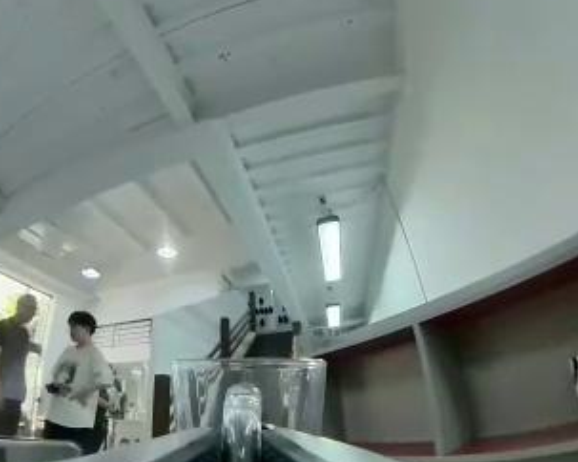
Query: Find the distance between the spot at (380, 197) and the cup at (247, 398). Roughly is fine.
Result: roughly 9 ft
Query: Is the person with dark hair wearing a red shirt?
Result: No, the shirt is white.
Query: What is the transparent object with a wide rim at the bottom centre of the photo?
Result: A clear glass cup.
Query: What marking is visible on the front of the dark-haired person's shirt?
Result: A dark printed graphic.
